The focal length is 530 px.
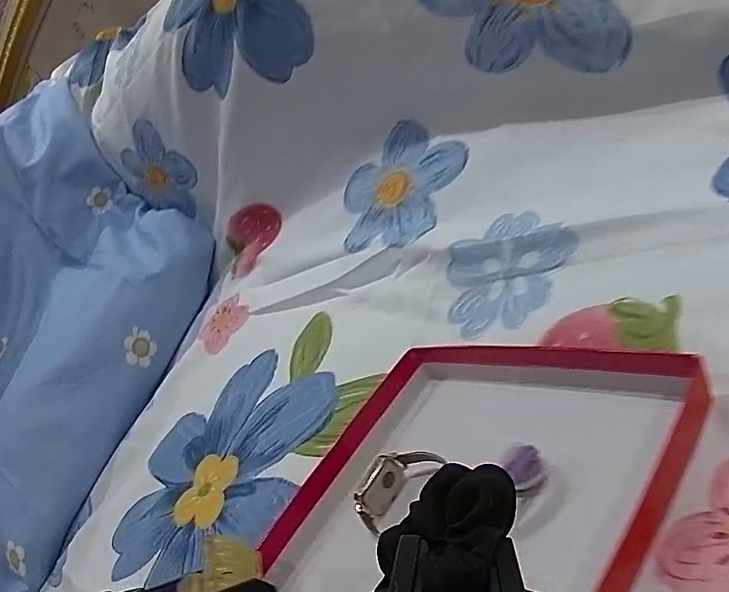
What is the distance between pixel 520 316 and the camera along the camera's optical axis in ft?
1.112

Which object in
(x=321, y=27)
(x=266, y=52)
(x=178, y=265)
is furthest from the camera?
(x=178, y=265)

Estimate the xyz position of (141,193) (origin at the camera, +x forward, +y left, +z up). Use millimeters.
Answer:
(775, 352, 175)

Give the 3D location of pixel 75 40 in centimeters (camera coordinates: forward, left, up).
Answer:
(97.1, 66.6, 61.5)

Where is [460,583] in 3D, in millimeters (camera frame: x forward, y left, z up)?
(108, -21, -66)

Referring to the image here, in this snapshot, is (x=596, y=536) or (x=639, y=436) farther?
(x=639, y=436)

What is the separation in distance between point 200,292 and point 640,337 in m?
0.592

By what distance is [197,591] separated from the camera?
7.53 inches

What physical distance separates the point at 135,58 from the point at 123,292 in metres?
0.321

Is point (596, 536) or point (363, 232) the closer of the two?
point (596, 536)

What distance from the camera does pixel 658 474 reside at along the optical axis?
167 mm

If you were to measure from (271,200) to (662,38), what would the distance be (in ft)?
1.498

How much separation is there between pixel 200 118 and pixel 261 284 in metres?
0.224

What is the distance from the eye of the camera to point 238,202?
660 millimetres

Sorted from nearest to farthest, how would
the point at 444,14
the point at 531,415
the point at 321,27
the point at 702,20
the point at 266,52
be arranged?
the point at 531,415 → the point at 702,20 → the point at 444,14 → the point at 321,27 → the point at 266,52

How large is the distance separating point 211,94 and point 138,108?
0.155 metres

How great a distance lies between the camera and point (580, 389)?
0.260 metres

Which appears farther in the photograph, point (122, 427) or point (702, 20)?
point (122, 427)

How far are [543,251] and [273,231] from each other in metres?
0.372

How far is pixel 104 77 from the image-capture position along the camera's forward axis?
0.738m

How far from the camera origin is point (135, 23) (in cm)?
83.5

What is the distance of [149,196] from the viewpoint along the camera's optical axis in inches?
30.19

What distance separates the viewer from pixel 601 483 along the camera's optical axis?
0.209 meters
